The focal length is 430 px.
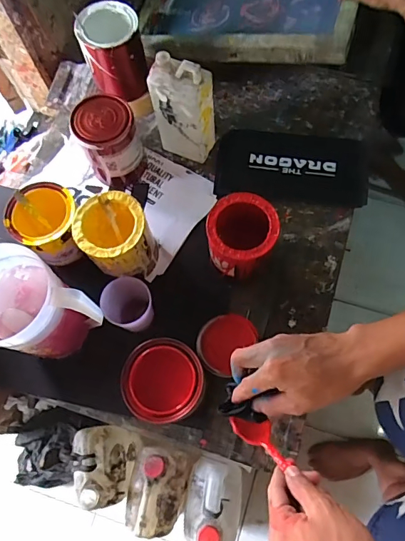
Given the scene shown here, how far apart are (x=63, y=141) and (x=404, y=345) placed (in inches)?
30.66

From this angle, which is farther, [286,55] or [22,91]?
[22,91]

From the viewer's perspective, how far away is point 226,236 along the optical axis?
751mm

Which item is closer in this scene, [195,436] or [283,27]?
[195,436]

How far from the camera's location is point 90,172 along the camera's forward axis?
869 mm

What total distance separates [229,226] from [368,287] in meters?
0.852

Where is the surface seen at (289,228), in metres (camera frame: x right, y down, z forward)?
(0.166, -0.082, 0.805)

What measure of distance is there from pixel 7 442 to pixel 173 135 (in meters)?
1.079

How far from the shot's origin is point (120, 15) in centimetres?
78.2

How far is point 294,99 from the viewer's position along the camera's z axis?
91.6cm

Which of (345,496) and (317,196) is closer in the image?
(317,196)

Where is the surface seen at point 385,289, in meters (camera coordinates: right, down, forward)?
(0.611, 0.060, 1.404)

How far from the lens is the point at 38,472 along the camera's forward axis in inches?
49.24

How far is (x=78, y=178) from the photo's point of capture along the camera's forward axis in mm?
872

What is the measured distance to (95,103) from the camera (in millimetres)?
756

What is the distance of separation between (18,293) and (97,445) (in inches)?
22.30

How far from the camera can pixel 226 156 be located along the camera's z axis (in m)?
0.853

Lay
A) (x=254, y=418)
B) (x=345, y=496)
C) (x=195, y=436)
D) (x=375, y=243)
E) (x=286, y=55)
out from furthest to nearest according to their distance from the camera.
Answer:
(x=375, y=243) → (x=345, y=496) → (x=286, y=55) → (x=195, y=436) → (x=254, y=418)

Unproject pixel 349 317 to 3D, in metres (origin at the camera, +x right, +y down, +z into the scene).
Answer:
(0.470, 0.145, 1.345)

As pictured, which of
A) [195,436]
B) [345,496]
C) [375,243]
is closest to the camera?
[195,436]

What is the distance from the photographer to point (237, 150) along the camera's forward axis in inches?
33.58

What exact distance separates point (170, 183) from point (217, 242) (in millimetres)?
259

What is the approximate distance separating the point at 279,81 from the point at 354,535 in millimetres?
857
